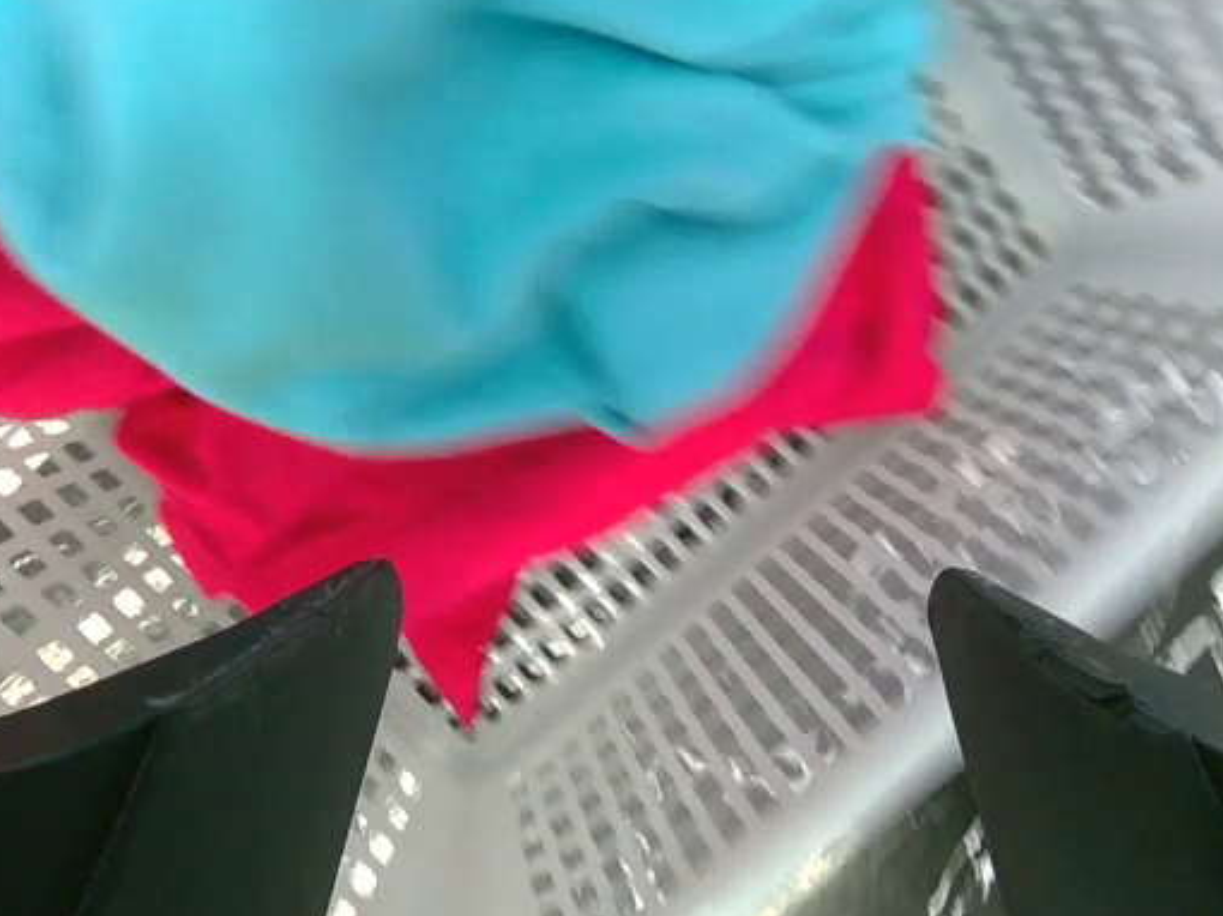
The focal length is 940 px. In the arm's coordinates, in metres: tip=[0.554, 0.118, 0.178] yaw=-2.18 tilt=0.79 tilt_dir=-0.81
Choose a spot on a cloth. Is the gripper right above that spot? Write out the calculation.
Cloth: pixel (399, 166)
Where the gripper would land: (598, 516)
Gap right in the picture ~ -0.040 m
Gap up in the picture ~ 0.062 m
Picture right, in the arm's axes = (cos(yaw), sin(yaw)) = (cos(-2.18), sin(-2.18)) = (-0.572, -0.820)
Picture up, in the arm's axes = (-sin(yaw), cos(yaw)) = (0.820, -0.572)
Move = gap right * picture right + gap up * picture up = -0.040 * (-0.572, -0.820) + 0.062 * (0.820, -0.572) = (0.074, -0.003) m
Goal = tip + move = (0.554, 0.118) + (0.074, -0.003) = (0.628, 0.115) m
Distance to move = sqrt(0.074**2 + (-0.003)**2) = 0.074 m
Lined up (within 0.02 m)? 0.074 >= 0.02, so no
